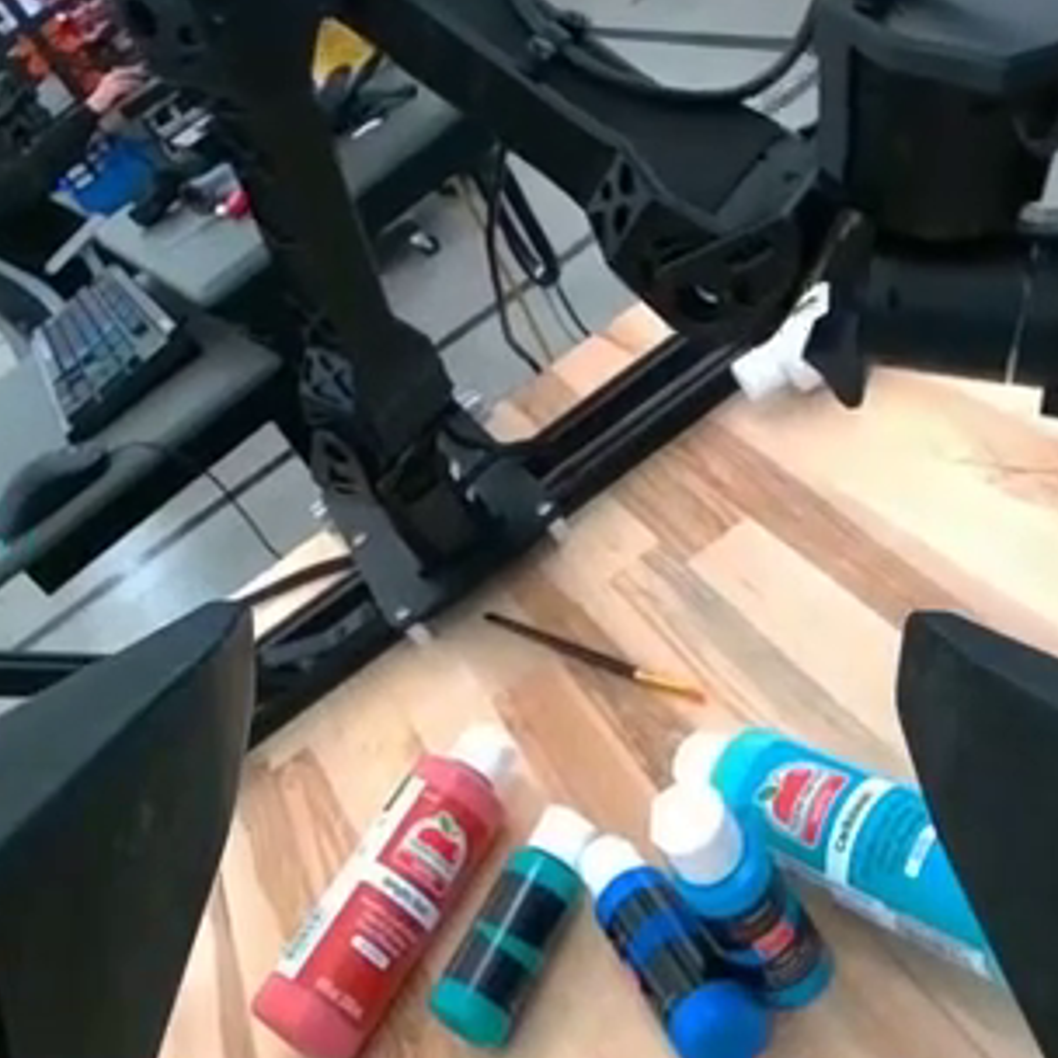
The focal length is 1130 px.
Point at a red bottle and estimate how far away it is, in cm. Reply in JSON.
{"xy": [360, 941], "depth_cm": 48.2}
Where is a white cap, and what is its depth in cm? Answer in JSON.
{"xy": [694, 826], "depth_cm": 36.9}
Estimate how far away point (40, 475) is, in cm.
98.6
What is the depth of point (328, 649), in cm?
69.9
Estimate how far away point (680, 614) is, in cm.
59.8
